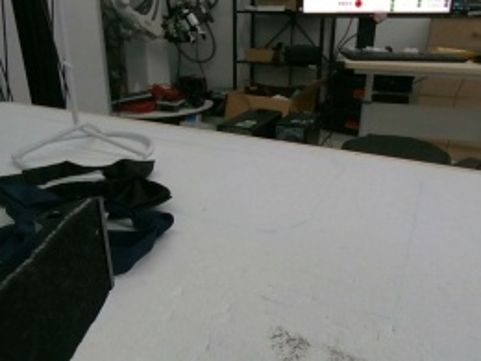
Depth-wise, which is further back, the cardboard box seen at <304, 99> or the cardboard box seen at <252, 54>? The cardboard box seen at <252, 54>.
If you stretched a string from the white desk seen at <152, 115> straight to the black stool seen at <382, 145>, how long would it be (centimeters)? Approximately 203.4 centimeters.
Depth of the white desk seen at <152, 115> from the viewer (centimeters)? Approximately 287.9 centimeters.
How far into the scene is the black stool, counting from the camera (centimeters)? Approximately 123.6 centimeters.
